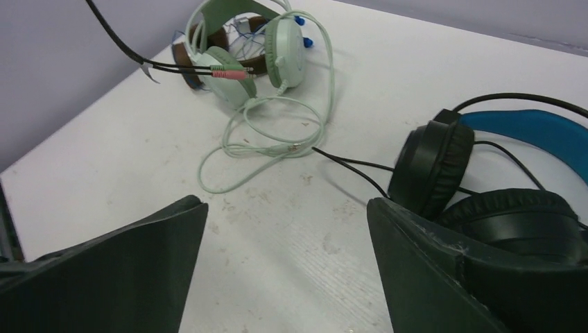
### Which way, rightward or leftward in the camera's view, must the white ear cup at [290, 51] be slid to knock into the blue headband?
rightward

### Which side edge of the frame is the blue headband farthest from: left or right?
left

